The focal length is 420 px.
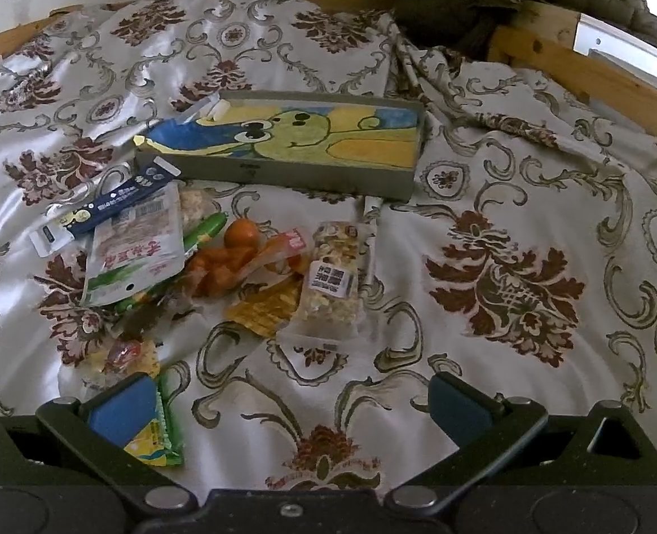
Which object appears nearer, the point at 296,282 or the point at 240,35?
the point at 296,282

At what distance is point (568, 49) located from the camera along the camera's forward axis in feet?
1.748

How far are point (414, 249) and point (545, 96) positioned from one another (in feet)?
1.271

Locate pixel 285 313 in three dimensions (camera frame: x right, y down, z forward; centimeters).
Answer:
(-3.4, 3.7, 33.0)

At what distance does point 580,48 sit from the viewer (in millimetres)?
554

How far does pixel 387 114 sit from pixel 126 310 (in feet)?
1.629

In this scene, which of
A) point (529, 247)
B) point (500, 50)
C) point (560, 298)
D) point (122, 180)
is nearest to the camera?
point (560, 298)

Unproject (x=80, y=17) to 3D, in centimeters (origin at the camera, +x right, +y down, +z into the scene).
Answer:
(-66.8, -70.5, 87.1)

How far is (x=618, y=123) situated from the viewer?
0.434 metres

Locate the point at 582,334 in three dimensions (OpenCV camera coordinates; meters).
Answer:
(0.214, 0.055, 0.305)

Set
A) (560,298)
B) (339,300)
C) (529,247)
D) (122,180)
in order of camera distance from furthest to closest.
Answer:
1. (122,180)
2. (529,247)
3. (560,298)
4. (339,300)

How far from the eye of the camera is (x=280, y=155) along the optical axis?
0.542 metres

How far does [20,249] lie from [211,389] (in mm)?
251

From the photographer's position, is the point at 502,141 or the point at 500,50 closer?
the point at 502,141

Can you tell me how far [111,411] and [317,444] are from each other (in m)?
0.169

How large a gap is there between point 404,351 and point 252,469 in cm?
13.3

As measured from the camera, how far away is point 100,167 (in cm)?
49.0

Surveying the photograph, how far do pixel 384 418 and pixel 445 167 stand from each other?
0.359 metres

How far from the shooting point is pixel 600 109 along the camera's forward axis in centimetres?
47.7

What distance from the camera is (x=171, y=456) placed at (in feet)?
0.712

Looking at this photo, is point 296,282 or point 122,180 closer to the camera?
point 296,282

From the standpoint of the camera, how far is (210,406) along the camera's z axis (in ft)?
0.825

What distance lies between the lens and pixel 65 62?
0.651 m
